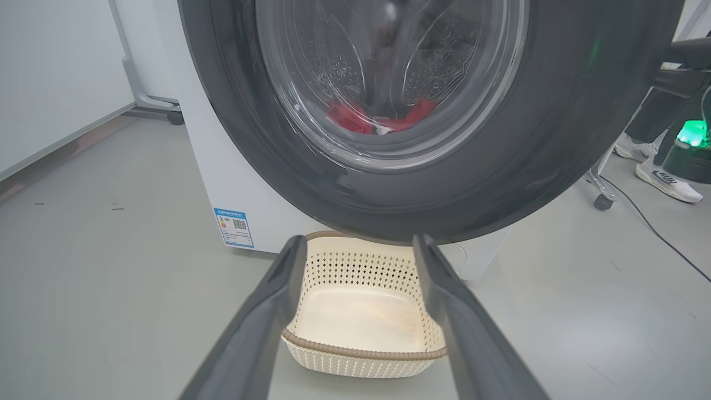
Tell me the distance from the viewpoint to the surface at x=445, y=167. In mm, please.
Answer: 370mm
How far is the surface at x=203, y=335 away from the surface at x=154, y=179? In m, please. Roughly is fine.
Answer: 0.44m
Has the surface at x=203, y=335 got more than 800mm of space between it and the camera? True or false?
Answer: false
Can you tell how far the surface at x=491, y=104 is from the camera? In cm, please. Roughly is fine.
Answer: 34cm
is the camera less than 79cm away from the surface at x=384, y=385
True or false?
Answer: true
